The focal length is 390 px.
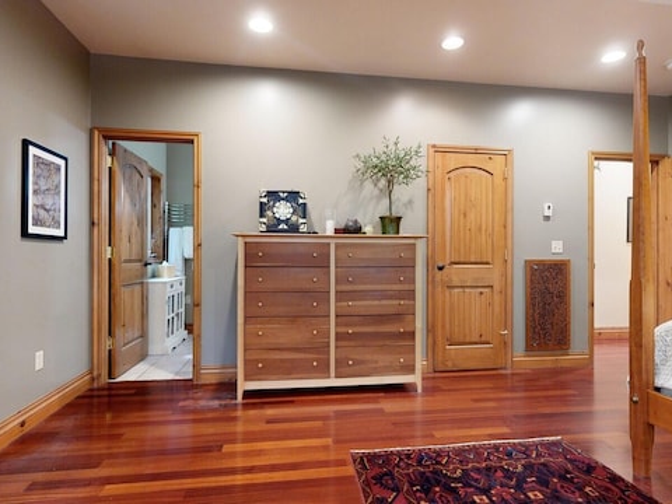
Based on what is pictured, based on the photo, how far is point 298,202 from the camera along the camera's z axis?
10.5 ft

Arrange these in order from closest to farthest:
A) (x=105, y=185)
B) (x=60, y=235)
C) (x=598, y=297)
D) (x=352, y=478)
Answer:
(x=352, y=478)
(x=60, y=235)
(x=105, y=185)
(x=598, y=297)

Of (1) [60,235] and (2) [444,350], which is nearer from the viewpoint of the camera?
(1) [60,235]

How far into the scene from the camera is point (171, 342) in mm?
4320

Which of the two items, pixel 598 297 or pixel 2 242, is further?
pixel 598 297

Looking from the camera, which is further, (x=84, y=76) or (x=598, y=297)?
(x=598, y=297)

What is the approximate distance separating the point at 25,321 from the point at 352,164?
258cm

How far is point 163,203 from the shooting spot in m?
5.14

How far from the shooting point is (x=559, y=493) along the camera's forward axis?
5.62ft

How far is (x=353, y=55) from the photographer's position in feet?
10.2

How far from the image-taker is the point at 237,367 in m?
2.98

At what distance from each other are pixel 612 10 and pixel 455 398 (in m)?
2.84

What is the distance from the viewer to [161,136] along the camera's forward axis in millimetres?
3229

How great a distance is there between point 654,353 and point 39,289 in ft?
11.4

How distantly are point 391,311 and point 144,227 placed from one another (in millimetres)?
2656

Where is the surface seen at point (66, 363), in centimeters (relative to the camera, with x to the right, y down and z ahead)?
(-194, 80, 280)

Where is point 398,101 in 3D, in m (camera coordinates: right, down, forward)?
(0.56, -1.35, 3.50)

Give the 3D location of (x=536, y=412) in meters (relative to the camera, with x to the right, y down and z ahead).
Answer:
(1.36, 1.08, 2.63)

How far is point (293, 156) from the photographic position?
336 cm

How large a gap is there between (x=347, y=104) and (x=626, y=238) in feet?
13.6

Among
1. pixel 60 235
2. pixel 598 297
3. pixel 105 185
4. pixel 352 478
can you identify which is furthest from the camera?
pixel 598 297

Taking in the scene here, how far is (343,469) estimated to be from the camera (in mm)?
1904

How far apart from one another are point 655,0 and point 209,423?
388 centimetres
